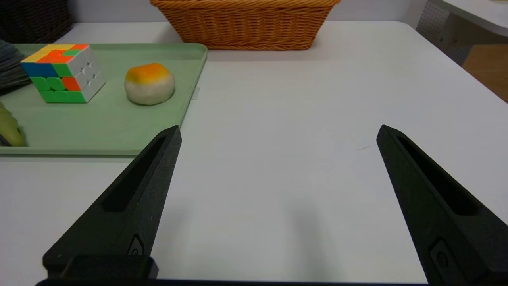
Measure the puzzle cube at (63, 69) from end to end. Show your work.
Real size ≈ 8.7 cm
Endpoints: (48, 44), (84, 102)
Size in pixels = √((84 − 48)² + (102 − 44)²) = 68 px
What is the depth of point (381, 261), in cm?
18.5
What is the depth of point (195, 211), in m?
0.216
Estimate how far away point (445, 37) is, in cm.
83.4
